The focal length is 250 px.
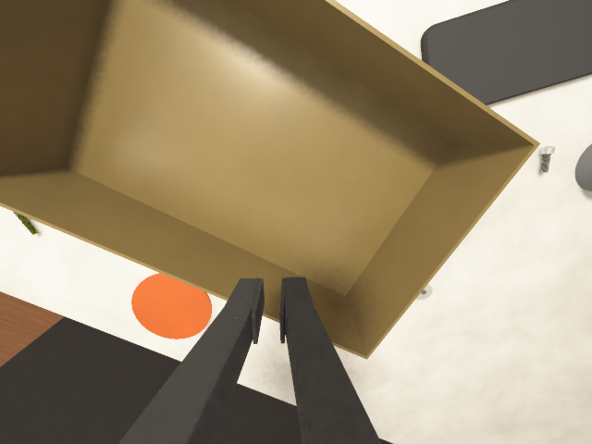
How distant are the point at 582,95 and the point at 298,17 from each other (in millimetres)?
262

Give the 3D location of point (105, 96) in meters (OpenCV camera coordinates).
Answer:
(-0.161, -0.106, 0.209)

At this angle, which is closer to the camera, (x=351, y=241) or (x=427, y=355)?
(x=351, y=241)

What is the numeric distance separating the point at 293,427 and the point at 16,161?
0.667m

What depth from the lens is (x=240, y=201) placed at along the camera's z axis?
24.0 centimetres

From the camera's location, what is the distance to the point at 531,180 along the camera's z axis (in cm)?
24.4

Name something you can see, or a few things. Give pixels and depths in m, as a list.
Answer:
- coaster (170, 307): 0.277 m
- phone (512, 47): 0.200 m
- gear (425, 292): 0.274 m
- bolt (546, 157): 0.231 m
- bin (248, 148): 0.225 m

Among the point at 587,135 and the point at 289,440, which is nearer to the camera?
the point at 587,135

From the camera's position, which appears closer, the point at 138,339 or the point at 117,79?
the point at 117,79

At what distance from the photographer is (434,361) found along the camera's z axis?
12.44 inches

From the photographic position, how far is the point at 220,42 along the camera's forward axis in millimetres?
198

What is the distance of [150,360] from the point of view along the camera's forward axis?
524 mm

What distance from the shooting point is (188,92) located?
20.9 centimetres

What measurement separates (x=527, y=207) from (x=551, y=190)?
0.026 meters

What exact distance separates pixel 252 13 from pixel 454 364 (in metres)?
0.440

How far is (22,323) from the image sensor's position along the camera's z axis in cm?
111.4

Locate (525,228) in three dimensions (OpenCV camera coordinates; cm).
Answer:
(24.2, 0.7, 26.0)

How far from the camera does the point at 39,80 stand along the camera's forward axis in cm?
16.9
